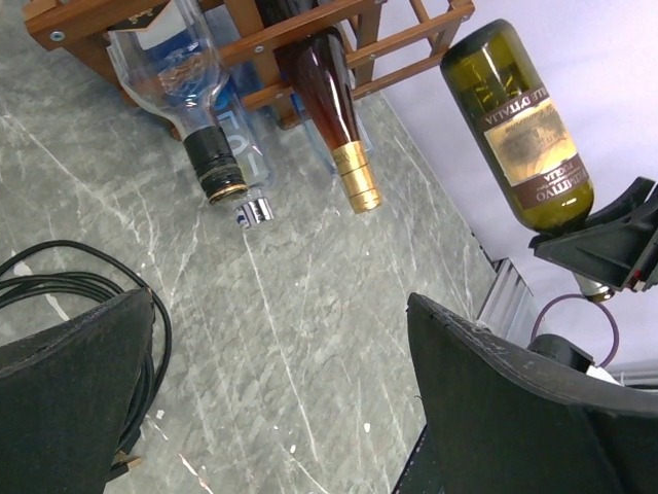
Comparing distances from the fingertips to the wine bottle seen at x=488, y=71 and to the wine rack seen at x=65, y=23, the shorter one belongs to the wine rack.
